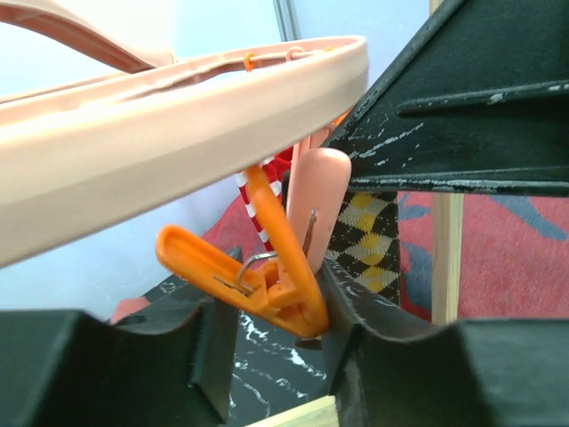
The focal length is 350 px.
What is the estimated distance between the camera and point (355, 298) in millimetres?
93

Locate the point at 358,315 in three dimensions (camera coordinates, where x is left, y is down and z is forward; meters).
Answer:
(-0.017, 0.023, 0.081)

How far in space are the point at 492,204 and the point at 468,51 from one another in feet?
1.208

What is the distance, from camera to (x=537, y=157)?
0.085 m

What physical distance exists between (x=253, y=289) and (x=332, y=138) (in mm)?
51

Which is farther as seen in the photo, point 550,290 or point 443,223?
point 550,290

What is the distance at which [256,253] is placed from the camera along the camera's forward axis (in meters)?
0.601

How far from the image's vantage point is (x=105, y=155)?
49 mm

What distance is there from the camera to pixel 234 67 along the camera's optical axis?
0.257 metres

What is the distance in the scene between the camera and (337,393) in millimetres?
83

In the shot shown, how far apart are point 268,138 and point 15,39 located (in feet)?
1.768

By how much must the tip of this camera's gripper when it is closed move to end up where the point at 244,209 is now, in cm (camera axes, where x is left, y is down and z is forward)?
(7.5, -3.3, 49.1)

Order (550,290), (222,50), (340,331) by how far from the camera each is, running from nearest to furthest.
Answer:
(340,331) < (550,290) < (222,50)

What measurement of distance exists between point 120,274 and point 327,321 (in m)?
0.620

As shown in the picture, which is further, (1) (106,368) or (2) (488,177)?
(2) (488,177)

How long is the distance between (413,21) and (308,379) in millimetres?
565

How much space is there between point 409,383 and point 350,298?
0.045 metres

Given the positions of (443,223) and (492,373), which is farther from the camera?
(443,223)

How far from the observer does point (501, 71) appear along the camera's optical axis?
0.083m

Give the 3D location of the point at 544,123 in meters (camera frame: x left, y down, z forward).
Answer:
(-0.062, -0.023, 0.083)

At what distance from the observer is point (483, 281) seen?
350 mm

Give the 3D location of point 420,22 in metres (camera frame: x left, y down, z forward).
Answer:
(-0.216, -0.310, 0.549)

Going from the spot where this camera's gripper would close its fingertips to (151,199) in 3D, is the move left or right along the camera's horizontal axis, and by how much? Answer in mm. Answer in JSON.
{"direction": "left", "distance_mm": 20}

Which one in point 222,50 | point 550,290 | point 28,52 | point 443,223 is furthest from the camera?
point 222,50

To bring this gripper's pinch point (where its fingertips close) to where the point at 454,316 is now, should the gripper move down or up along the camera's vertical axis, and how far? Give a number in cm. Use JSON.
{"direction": "down", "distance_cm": 7.5}

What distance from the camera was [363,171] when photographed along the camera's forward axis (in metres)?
0.106

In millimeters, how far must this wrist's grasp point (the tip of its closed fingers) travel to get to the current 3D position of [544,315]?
300
